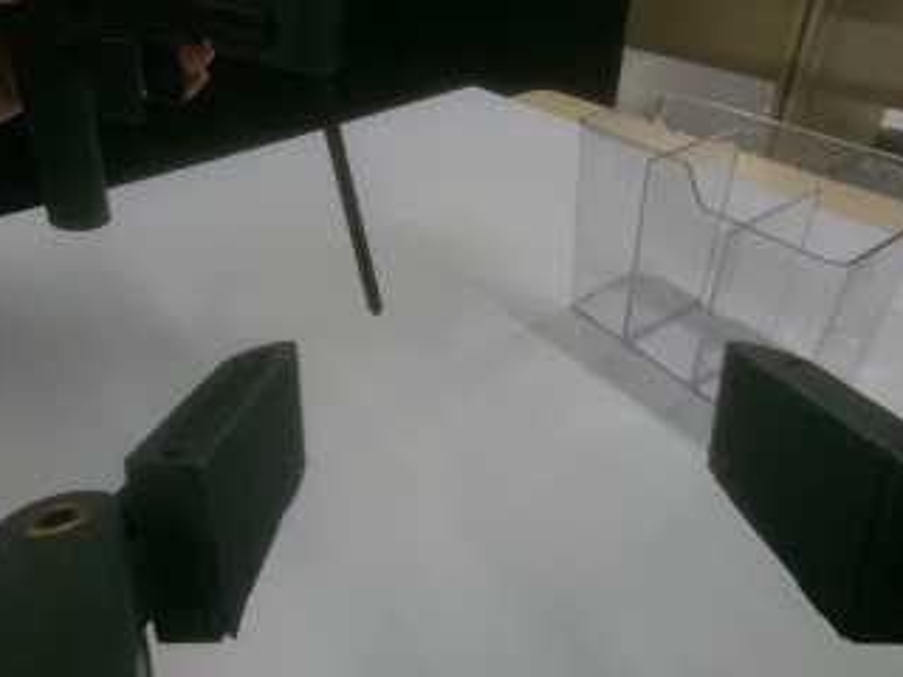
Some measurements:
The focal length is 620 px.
the organizer span across (centimetres): 13
the organizer distance from viewpoint (centimetres): 24
